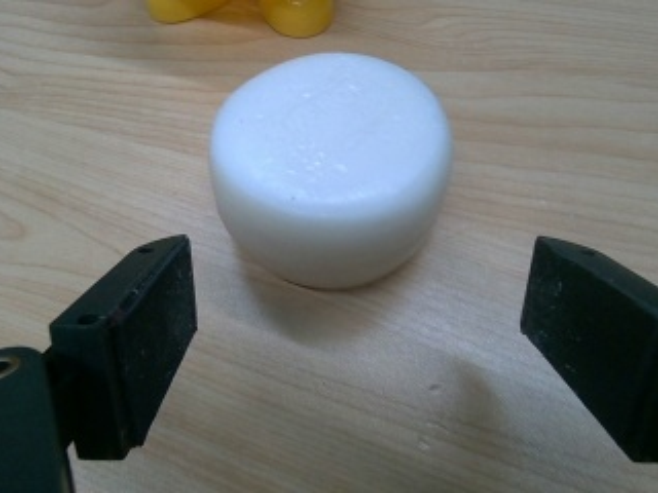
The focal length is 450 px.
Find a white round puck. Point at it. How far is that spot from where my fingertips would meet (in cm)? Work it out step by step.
Where the fingertips would meet: at (357, 272), depth ≈ 11.2 cm
White round puck: at (330, 163), depth ≈ 10.7 cm
Forward = object depth − fingertip depth = 10.7 − 11.2 = -0.5 cm
Right of the fingertips ≈ -0.7 cm
Down from the fingertips ≈ -2.6 cm
Straight-line distance = √(forward² + right² + down²) = √((-0.5)² + (-0.7)² + (-2.6)²) = 2.7 cm
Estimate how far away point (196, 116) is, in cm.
17.1
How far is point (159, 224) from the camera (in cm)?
14.4
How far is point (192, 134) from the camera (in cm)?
16.6
